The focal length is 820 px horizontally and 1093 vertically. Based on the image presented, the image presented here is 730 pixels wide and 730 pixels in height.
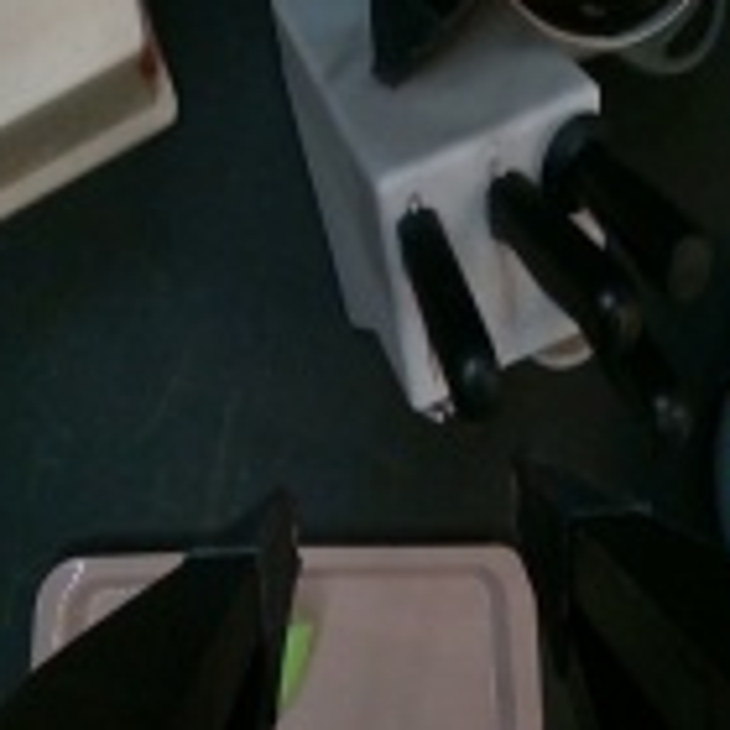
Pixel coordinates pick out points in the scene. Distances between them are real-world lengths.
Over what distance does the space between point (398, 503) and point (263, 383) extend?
0.072 m

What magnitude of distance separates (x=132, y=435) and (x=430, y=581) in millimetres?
138

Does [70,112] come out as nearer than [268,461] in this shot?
Yes

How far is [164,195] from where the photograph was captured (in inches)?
13.52

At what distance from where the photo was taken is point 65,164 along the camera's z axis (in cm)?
32.9

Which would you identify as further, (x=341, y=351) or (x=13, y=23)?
(x=341, y=351)

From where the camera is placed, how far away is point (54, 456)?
0.346 metres

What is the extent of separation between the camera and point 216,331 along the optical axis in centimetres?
35.0

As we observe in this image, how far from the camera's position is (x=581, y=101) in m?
0.234

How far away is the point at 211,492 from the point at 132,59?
15.3 centimetres

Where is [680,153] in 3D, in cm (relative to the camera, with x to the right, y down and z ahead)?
(14.3, -7.2, 36.7)

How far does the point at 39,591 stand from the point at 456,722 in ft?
0.614

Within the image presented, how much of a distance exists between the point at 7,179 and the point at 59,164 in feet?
0.071

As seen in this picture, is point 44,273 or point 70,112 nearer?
point 70,112

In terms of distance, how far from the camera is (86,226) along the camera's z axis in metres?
0.341

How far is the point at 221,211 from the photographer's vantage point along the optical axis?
0.346 meters

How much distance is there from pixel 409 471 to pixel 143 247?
0.135 meters

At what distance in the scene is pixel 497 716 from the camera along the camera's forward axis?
14.68 inches

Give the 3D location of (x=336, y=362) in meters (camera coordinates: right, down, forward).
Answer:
(-0.012, -0.001, 0.357)

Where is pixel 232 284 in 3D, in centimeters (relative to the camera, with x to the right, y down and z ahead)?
(-5.6, -2.6, 34.9)

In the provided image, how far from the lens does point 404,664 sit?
1.205 ft
